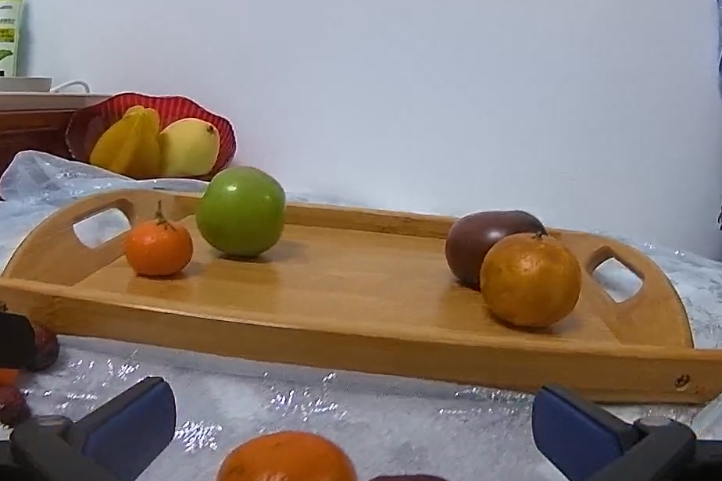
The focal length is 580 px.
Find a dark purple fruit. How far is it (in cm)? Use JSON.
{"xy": [473, 234], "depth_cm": 34.6}
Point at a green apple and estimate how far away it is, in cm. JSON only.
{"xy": [243, 202], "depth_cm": 35.2}
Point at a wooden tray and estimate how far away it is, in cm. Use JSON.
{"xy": [355, 290], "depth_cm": 33.7}
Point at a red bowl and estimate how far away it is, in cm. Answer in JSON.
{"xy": [87, 125], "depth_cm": 68.6}
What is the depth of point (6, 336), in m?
0.167
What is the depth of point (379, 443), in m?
0.208
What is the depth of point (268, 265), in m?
0.367
